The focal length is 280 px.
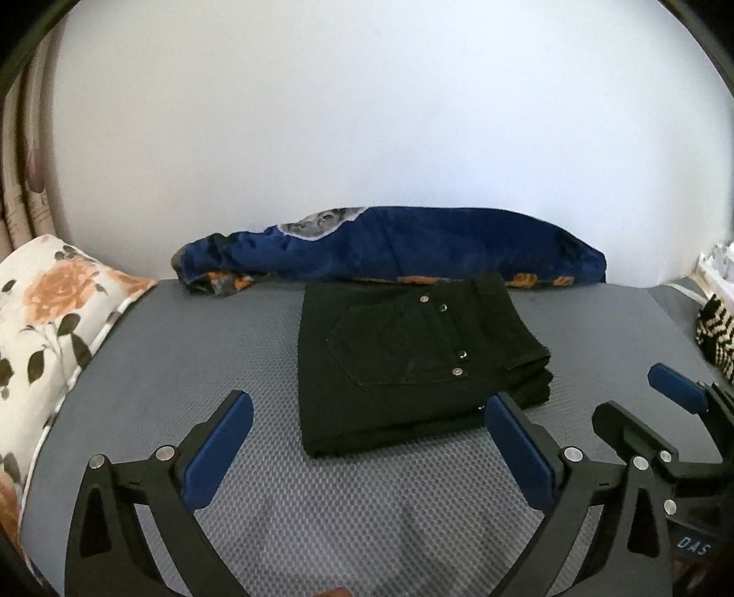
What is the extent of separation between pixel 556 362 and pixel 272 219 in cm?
50.2

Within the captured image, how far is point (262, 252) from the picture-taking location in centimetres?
39.7

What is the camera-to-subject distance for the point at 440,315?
0.311m

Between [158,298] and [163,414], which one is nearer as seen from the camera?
[163,414]

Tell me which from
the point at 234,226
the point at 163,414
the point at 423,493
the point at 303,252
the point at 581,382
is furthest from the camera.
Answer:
the point at 234,226

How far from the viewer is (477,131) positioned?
382mm

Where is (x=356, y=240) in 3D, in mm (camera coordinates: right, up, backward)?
(-16, 97, -387)

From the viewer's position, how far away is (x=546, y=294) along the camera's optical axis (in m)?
0.421

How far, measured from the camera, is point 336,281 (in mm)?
423

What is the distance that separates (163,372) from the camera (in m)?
0.282

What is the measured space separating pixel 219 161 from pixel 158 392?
0.394 meters

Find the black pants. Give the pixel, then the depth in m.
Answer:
(413, 363), 0.272 m

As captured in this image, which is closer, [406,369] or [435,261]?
[406,369]

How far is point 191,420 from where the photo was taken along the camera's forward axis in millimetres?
236

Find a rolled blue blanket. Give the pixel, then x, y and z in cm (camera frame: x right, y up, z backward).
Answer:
(395,248), at (3.9, 8.7, -39.2)

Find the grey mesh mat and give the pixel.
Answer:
(184, 349)

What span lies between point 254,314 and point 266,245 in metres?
0.104

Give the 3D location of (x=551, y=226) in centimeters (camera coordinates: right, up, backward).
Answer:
(33.2, 15.0, -41.5)

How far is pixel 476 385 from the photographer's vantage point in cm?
24.3

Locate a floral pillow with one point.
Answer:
(51,322)

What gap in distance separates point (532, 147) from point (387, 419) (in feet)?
1.657
